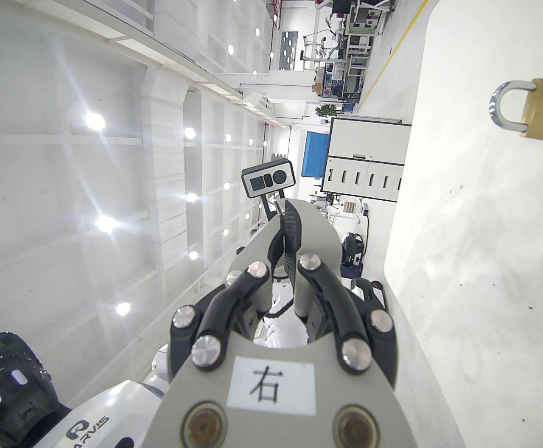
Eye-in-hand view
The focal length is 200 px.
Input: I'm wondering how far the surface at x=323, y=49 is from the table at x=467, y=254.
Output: 6.17 metres
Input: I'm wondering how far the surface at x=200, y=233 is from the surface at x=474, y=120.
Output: 4.65 metres
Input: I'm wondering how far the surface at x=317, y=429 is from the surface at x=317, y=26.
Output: 7.02 metres
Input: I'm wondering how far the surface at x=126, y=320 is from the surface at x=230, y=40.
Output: 5.84 metres
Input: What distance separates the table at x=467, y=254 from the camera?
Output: 0.23 metres
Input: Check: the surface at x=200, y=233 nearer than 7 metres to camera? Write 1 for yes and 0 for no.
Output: 1
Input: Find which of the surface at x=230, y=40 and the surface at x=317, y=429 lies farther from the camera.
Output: the surface at x=230, y=40
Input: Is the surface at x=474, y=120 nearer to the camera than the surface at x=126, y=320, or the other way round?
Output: the surface at x=474, y=120
